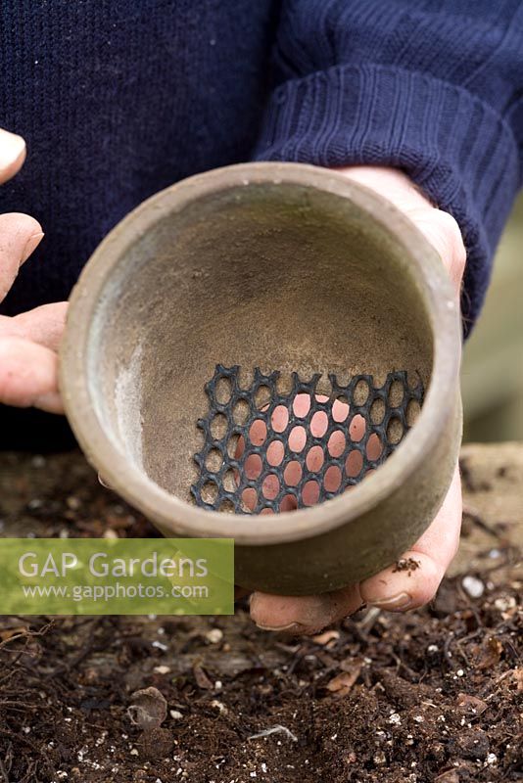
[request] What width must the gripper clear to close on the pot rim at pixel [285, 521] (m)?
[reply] Roughly 0.119 metres.
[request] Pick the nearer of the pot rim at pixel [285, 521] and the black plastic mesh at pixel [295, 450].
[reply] The pot rim.
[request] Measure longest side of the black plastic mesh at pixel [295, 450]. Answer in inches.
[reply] Roughly 3.2 inches.
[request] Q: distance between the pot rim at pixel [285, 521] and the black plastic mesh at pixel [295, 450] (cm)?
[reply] Roughly 10.6 centimetres.
